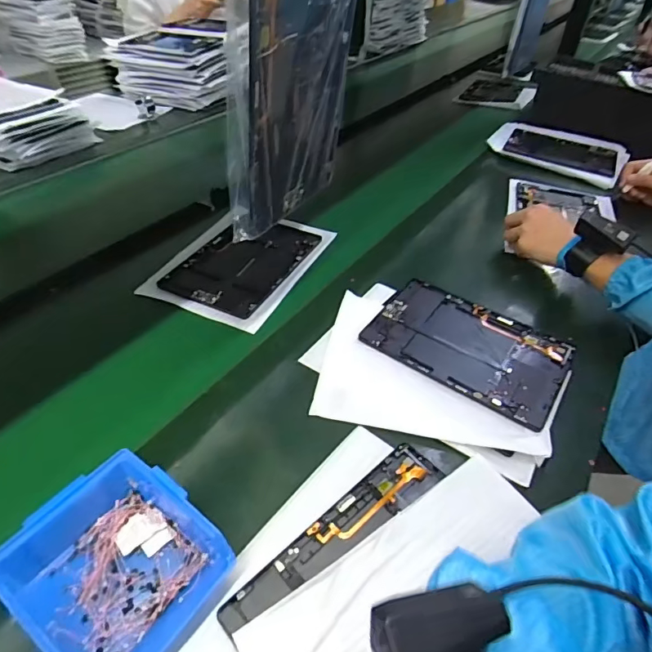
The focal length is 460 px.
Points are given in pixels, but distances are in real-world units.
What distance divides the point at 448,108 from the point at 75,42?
1.86m

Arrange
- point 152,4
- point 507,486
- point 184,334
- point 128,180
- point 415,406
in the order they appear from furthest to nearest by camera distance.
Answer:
point 152,4
point 128,180
point 184,334
point 415,406
point 507,486

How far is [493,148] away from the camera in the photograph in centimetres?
105.0

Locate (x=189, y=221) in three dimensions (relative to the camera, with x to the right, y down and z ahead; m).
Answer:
(-0.243, -0.186, 0.824)

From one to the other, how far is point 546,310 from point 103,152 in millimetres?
984

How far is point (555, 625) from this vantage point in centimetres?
26.7

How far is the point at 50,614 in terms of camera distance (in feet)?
1.16

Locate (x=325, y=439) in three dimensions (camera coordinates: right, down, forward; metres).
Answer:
(0.000, 0.122, 0.494)

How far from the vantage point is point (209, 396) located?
0.52 m

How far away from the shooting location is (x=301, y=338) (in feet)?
1.95

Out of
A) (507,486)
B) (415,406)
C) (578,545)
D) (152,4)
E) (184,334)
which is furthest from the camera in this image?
(152,4)

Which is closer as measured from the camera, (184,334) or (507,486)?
(507,486)

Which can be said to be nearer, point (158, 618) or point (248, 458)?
point (158, 618)

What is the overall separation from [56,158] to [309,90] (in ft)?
2.59

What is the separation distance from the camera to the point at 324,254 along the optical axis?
2.436 ft

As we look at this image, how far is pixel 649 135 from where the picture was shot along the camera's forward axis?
942mm

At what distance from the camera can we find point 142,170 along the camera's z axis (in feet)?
3.37

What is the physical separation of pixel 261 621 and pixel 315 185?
0.45 meters

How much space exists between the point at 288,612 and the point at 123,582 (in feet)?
0.44

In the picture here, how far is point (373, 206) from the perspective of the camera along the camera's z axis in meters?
0.97

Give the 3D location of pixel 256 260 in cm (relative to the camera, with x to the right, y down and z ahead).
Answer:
(-10.9, -10.4, 72.7)

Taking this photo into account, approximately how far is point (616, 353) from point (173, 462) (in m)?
0.56

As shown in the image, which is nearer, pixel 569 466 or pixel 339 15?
pixel 339 15
